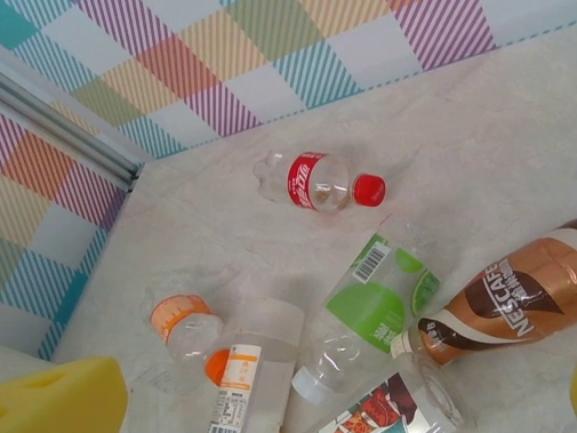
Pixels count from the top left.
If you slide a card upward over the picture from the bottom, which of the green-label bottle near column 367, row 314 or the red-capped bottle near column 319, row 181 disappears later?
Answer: the red-capped bottle
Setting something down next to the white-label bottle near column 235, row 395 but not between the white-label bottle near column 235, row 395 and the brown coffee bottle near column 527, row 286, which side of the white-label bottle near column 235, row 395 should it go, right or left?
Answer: left
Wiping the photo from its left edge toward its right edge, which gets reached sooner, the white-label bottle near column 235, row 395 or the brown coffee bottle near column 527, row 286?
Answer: the white-label bottle
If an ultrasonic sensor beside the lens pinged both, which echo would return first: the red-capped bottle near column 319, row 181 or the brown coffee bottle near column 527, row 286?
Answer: the brown coffee bottle
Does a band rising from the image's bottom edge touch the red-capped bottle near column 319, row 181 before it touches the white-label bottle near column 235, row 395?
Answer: no
